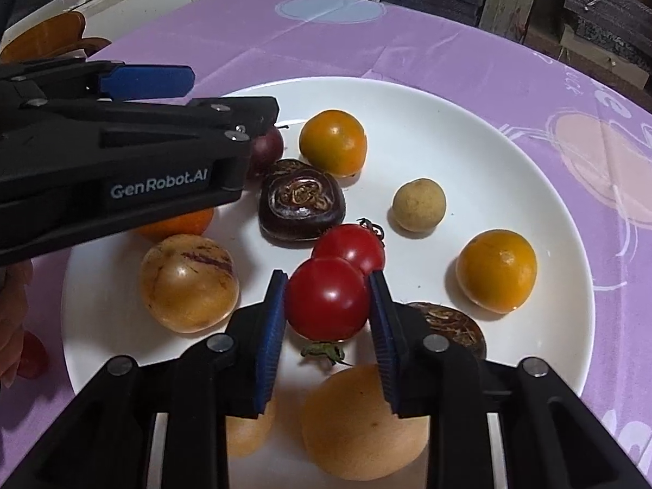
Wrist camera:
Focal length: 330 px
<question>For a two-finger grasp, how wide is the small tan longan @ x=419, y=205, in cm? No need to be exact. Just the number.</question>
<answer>3</answer>
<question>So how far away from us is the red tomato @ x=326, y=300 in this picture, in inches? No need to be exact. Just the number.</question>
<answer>4</answer>
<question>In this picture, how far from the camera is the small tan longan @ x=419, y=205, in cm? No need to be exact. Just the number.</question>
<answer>16</answer>
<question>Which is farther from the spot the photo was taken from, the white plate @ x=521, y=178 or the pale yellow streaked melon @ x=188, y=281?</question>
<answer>white plate</answer>
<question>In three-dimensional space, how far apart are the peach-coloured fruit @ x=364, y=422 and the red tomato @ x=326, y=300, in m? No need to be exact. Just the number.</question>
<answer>0.04</answer>
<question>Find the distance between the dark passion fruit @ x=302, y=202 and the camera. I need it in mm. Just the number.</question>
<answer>159</answer>
